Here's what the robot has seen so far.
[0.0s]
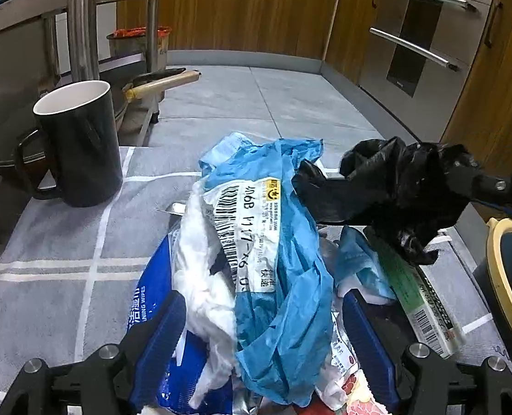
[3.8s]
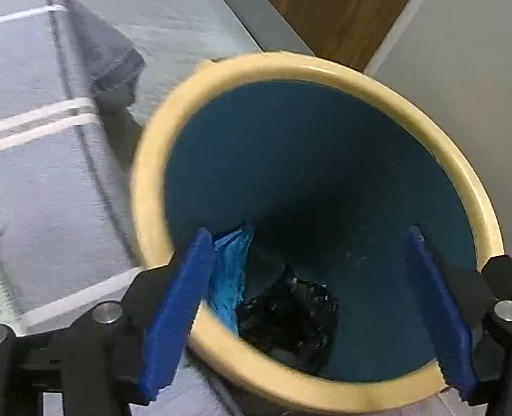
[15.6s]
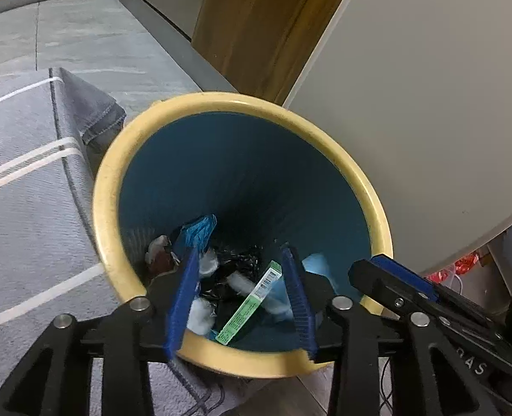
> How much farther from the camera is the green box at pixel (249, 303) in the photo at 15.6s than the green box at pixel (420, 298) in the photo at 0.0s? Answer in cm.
14.6
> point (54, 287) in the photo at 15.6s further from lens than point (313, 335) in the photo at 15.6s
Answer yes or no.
yes
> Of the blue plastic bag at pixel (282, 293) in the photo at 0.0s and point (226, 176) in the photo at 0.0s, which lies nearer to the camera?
blue plastic bag at pixel (282, 293) in the photo at 0.0s
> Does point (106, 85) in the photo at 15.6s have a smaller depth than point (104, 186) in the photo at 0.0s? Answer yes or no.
no
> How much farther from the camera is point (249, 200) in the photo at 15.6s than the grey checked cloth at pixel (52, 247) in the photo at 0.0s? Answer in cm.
15.5
